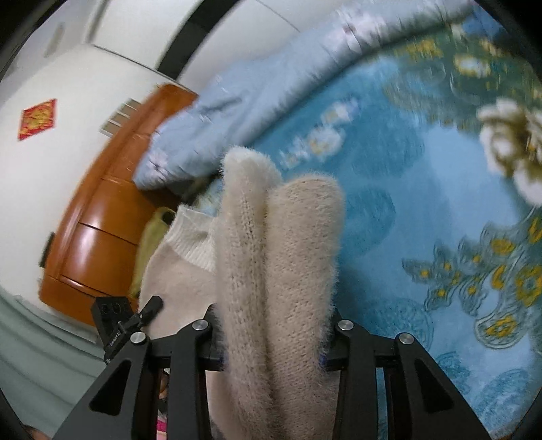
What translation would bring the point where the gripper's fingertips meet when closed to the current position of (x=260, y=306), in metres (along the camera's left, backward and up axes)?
(0.005, 0.045, 0.006)

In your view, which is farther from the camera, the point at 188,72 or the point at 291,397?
the point at 188,72

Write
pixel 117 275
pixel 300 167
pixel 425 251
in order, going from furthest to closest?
1. pixel 117 275
2. pixel 300 167
3. pixel 425 251

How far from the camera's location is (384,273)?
0.197 meters

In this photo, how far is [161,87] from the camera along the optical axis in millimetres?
1139

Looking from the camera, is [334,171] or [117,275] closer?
[334,171]

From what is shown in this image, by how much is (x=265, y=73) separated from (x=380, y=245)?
82.2cm

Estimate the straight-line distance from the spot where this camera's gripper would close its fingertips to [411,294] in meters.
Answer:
0.143

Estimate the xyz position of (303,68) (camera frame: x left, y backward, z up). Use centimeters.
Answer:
(-9.3, -45.8, 48.1)

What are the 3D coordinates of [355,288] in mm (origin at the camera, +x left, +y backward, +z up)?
(-96, -217, -62)

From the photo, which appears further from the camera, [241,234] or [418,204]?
[418,204]

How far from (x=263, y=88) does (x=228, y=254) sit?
0.763 metres

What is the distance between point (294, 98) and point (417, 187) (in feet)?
1.463

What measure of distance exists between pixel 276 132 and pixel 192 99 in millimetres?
1172

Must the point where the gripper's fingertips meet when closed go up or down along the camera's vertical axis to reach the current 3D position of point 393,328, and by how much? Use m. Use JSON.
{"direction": "down", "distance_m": 0.057}

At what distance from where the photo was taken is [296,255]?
0.087 metres

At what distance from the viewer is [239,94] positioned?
2.648 ft

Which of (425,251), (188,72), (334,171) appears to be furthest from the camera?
(188,72)

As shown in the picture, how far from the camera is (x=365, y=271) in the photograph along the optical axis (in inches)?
8.57

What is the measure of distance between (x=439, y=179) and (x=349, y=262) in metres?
0.151

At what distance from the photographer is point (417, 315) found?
0.496ft

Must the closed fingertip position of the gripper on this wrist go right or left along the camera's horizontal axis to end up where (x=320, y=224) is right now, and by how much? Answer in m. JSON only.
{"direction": "right", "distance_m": 0.021}

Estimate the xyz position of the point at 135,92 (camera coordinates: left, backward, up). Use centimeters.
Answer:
(104.7, -108.1, 109.6)

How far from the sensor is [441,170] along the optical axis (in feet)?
0.571

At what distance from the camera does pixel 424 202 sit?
18.5 cm

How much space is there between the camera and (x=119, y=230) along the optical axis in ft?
2.492

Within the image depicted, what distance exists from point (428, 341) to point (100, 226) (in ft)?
3.543
